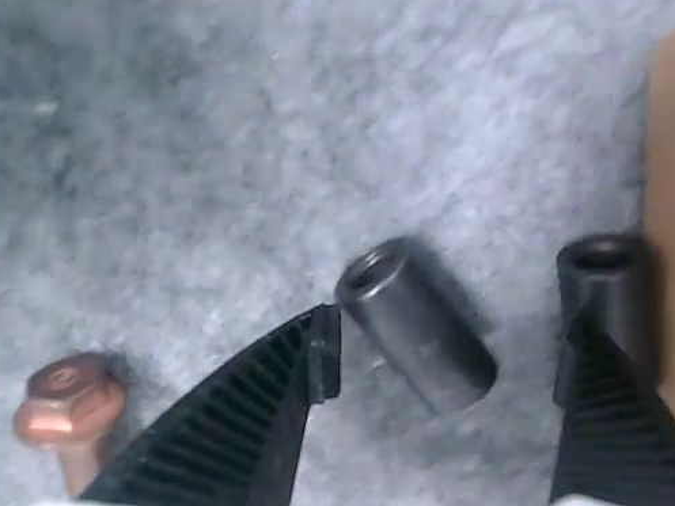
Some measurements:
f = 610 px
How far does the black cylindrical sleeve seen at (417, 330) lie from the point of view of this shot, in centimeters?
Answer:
That's 11.6cm.
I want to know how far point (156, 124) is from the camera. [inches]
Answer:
4.5in from the camera.
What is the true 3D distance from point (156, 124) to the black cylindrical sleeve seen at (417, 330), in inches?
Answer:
Looks like 2.4in.
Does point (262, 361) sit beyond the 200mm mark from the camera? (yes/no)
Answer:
no
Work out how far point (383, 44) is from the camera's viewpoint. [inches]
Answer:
Around 4.3in.
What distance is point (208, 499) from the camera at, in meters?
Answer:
Approximately 0.083m.
